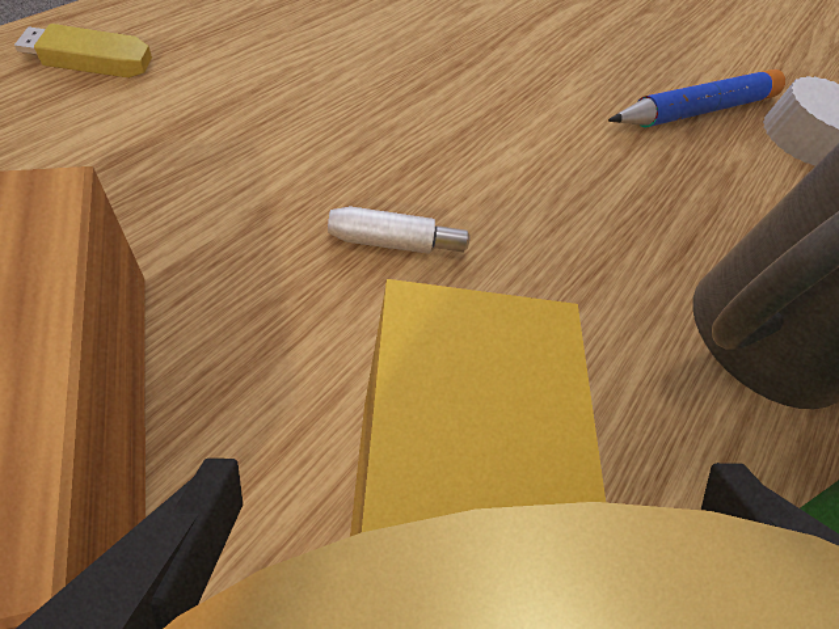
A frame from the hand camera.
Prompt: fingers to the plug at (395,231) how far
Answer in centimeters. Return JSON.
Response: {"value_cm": 11.9}

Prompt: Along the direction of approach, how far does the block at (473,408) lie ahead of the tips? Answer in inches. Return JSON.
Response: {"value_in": 0.5}

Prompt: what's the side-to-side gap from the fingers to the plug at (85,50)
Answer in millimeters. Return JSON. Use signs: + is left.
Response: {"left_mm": 148}

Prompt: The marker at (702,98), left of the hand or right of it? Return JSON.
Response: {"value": "right"}

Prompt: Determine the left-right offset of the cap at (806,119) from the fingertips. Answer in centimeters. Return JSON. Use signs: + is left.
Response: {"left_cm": -18.4}

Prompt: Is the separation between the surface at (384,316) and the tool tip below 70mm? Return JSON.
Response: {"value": true}

